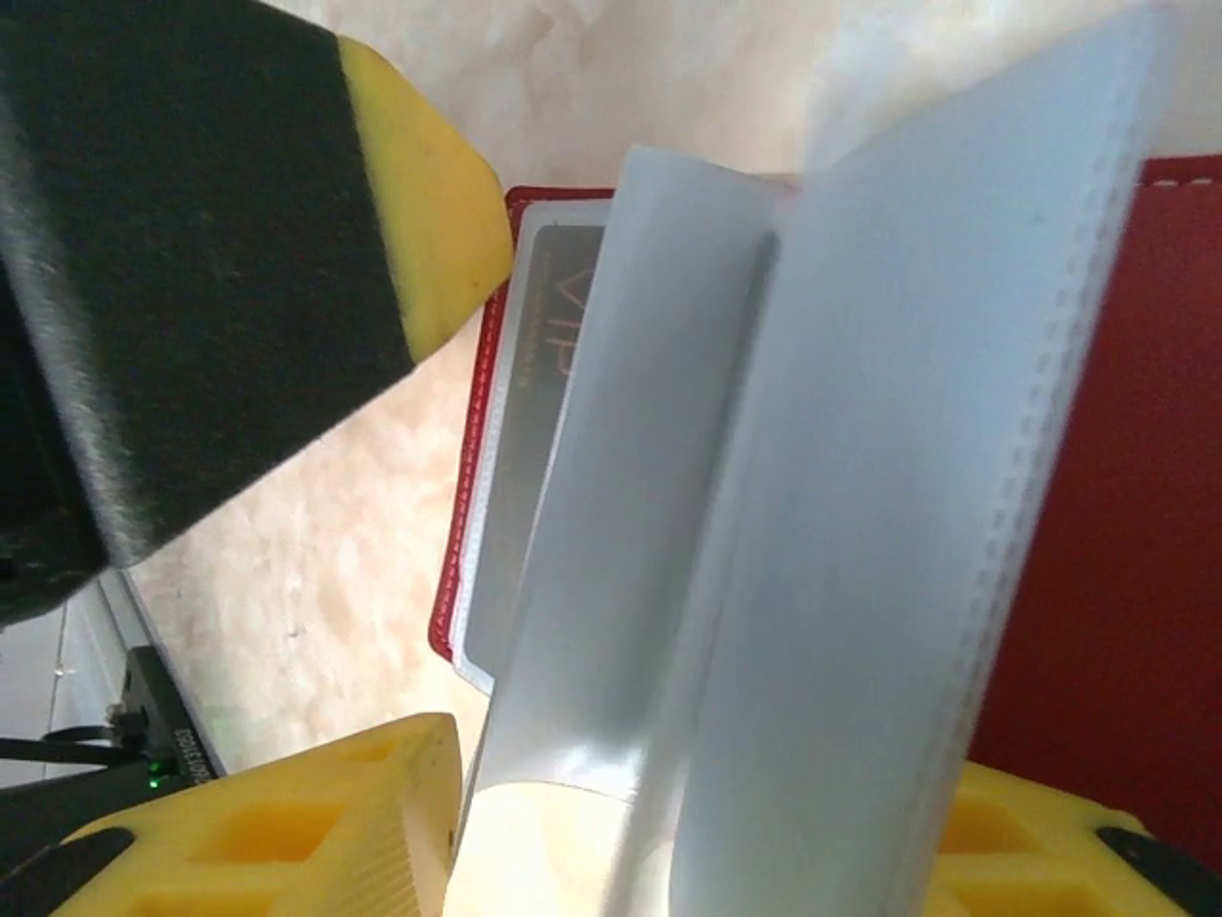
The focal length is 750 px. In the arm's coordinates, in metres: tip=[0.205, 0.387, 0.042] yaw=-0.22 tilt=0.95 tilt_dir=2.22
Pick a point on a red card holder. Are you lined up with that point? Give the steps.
Red card holder: pixel (1104, 692)
Where the gripper would land if lowered vertically: (755, 714)
Error right in the picture ≈ 0.046 m
Error up in the picture ≈ 0.009 m
Picture right, in the arm's axes = (cos(yaw), sin(yaw)) = (cos(-0.22), sin(-0.22)) = (0.976, -0.218)
Picture up, in the arm's axes = (-sin(yaw), cos(yaw)) = (0.218, 0.976)
Move = error right × picture right + error up × picture up = 0.046 × (0.976, -0.218) + 0.009 × (0.218, 0.976) = (0.047, -0.001) m
New position = tip + move = (0.205, 0.387) + (0.047, -0.001) = (0.252, 0.386) m
Distance to move = √(0.047² + (-0.001)²) = 0.047 m
Lined up (within 0.02 m)? 0.047 ≥ 0.02, so no
